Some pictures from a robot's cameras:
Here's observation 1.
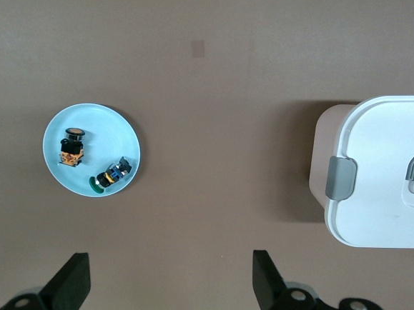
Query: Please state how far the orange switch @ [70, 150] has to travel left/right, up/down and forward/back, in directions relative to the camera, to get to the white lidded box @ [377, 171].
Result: 49.4 cm to the right, 3.2 cm down, 11.1 cm back.
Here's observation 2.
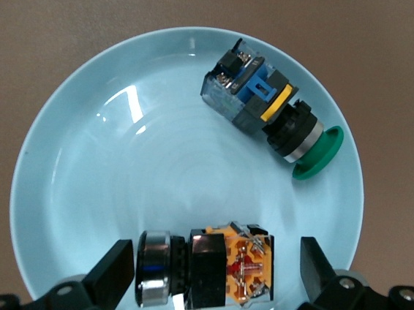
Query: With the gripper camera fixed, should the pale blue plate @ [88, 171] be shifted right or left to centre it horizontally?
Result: Right.
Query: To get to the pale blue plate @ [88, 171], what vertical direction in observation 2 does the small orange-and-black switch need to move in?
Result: Up.
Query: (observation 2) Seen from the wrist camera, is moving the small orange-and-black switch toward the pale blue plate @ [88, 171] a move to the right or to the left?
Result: Left.
